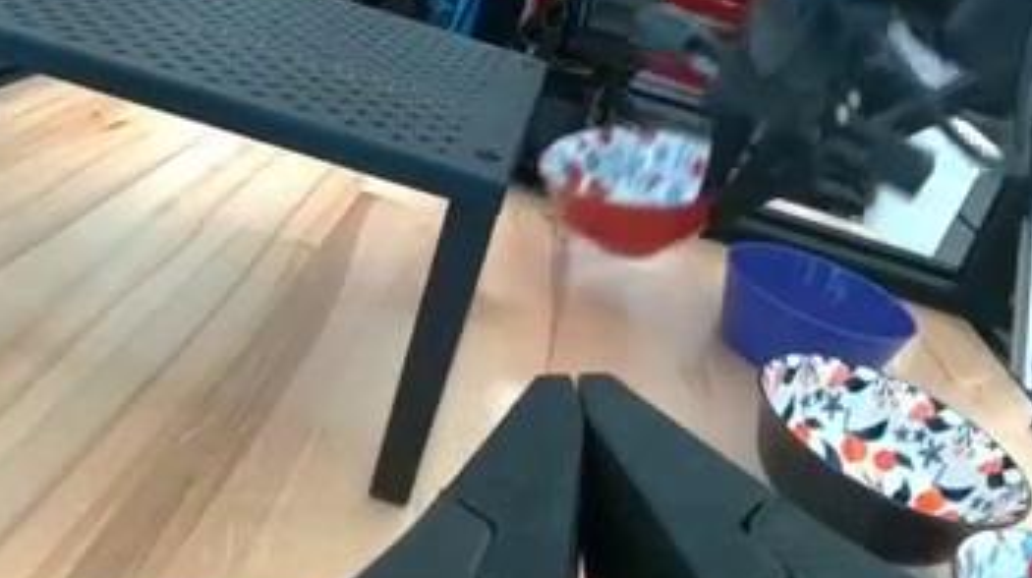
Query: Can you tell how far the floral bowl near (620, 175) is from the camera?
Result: About 60.7 centimetres.
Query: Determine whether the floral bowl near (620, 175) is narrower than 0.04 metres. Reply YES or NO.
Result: NO
